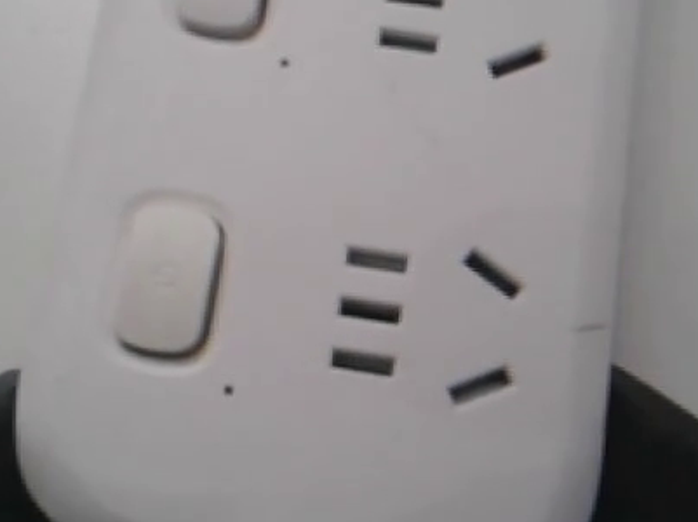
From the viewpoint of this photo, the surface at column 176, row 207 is 4 in away.
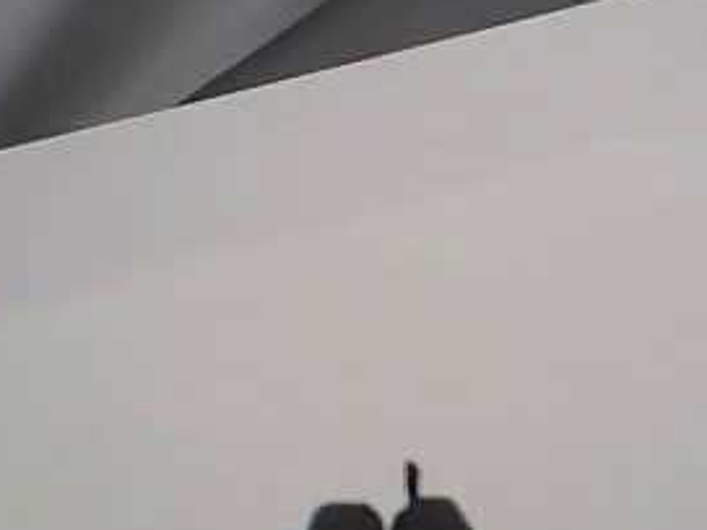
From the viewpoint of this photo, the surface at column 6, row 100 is 40 in away.
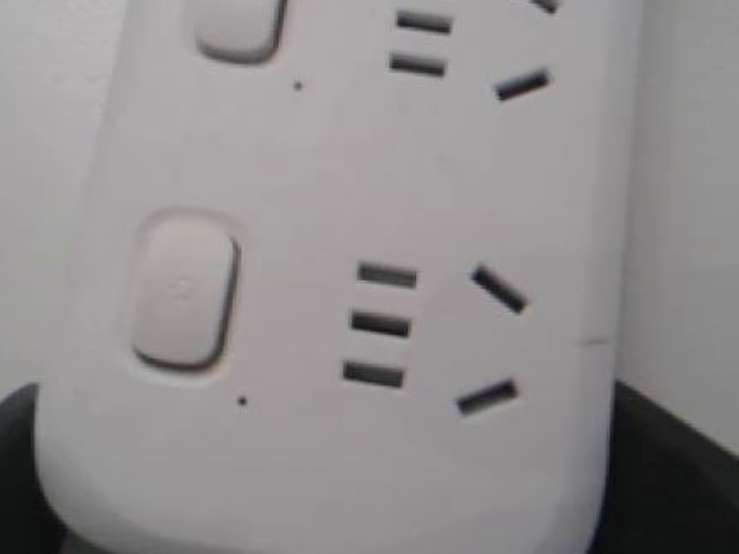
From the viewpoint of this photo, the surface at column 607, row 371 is 4 in away.
